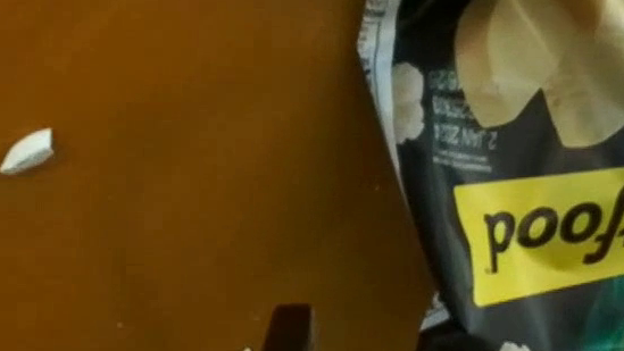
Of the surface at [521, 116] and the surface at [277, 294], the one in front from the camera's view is the surface at [521, 116].
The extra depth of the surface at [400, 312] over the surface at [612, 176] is 41 mm.
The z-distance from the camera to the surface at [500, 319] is 200 mm.
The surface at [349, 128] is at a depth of 208 mm.
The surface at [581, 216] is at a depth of 196 mm.
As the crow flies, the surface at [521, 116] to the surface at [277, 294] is 79 mm.
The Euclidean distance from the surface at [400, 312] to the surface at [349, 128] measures 59 mm.
